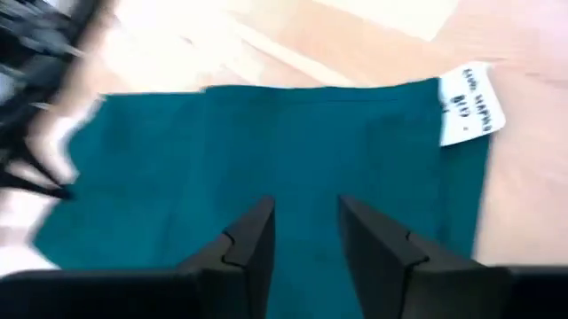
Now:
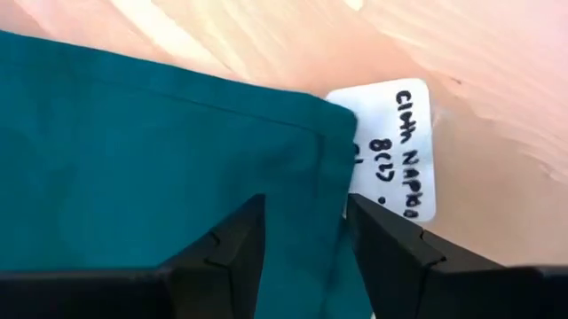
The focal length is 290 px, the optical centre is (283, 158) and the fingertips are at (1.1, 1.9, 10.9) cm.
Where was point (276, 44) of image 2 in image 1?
[387, 65]
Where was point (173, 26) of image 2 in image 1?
[327, 69]
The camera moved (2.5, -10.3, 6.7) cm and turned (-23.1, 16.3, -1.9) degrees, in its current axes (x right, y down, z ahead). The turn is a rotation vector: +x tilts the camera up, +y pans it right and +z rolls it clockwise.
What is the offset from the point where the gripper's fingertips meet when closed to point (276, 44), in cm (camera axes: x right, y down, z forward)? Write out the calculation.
In image 1: (387, 65)
Lens distortion: small
With the camera's turn undone = (387, 65) rotated by (23.1, -16.3, 1.9) degrees = (319, -77)
Parallax in y = -77 - 44 = -121 px
Pixels from centre = -77 - 158 = -235 px
Depth = (focal length * move down - pixels from centre * move ahead) / parallax = (290 * (-10.3) - (-235) * 6.7) / (-121) = (-2987 - (-1574.5)) / (-121) = -1412.5 / (-121) = 11.7 cm
Right of the camera = (x - centre x) * depth / focal length = (276 - 283) * 11.7 / 290 = -0.3 cm
Down from the camera = (y - centre y) * depth / focal length = (44 - 158) * 11.7 / 290 = -4.6 cm
From the fingertips = (right, down, depth) - fingertips = (-0.3, -4.6, 11.7) - (1.1, 1.9, 10.9) = (-1.4, -6.5, 0.8) cm
Between the fingers? no
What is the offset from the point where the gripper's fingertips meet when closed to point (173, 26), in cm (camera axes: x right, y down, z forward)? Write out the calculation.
In image 1: (327, 69)
Lens distortion: small
With the camera's turn undone = (327, 69) rotated by (23.1, -16.3, 1.9) degrees = (249, -86)
Parallax in y = -86 - 26 = -112 px
Pixels from centre = -86 - 158 = -244 px
Depth = (focal length * move down - pixels from centre * move ahead) / parallax = (290 * (-10.3) - (-244) * 6.7) / (-112) = (-2987 - (-1634.8)) / (-112) = -1352.2 / (-112) = 12.1 cm
Right of the camera = (x - centre x) * depth / focal length = (173 - 283) * 12.1 / 290 = -4.6 cm
Down from the camera = (y - centre y) * depth / focal length = (26 - 158) * 12.1 / 290 = -5.5 cm
From the fingertips = (right, down, depth) - fingertips = (-4.6, -5.5, 12.1) - (1.1, 1.9, 10.9) = (-5.7, -7.4, 1.2) cm
Between the fingers? no
